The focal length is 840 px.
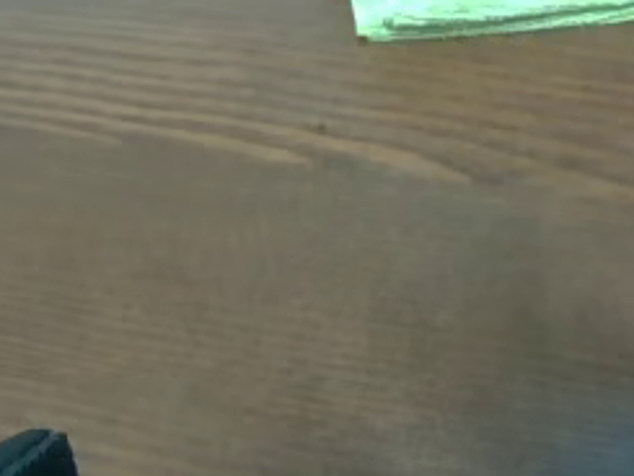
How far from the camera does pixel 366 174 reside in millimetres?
318

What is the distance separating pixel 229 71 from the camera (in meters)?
0.369

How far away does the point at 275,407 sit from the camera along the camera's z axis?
258 millimetres

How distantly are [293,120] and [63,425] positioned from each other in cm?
14.4

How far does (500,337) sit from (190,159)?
0.141 m

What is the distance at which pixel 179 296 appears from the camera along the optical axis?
29.0 cm

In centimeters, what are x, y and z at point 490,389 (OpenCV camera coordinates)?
(5.3, 4.6, 25.2)

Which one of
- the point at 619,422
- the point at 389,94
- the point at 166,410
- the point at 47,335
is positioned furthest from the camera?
the point at 389,94

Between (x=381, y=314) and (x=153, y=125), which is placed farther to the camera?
(x=153, y=125)

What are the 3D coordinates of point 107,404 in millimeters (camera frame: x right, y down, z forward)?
(-60, 49, 265)

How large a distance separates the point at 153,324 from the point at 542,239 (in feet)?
0.434

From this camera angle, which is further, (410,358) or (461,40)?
(461,40)

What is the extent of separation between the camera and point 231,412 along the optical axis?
25.8cm

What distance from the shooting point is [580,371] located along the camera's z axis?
252 millimetres

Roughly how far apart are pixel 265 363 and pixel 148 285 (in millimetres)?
52

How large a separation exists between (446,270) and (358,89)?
10.5 centimetres

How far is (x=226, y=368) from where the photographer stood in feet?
0.879

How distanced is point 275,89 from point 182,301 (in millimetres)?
112

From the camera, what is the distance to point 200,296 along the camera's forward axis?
0.947 feet

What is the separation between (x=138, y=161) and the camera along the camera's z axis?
0.336 meters

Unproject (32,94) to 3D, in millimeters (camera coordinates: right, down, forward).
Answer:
(-116, -60, 369)

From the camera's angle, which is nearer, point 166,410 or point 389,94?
point 166,410

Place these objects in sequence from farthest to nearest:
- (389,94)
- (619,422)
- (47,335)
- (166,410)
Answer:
(389,94)
(47,335)
(166,410)
(619,422)
